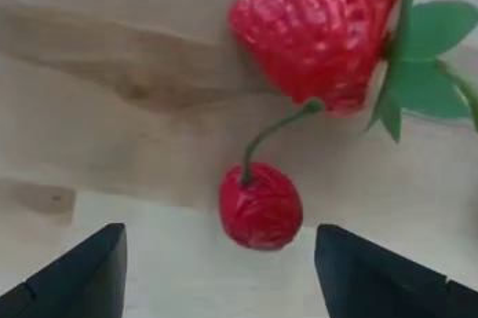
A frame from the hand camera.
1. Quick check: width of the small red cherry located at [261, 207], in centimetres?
I'd put it at 2.1 centimetres.
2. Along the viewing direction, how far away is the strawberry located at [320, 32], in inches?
I'd say 3.2 inches.
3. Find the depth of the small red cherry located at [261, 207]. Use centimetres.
10.8 centimetres or so.
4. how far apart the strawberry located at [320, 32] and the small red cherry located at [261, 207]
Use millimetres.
I get 44 millimetres.
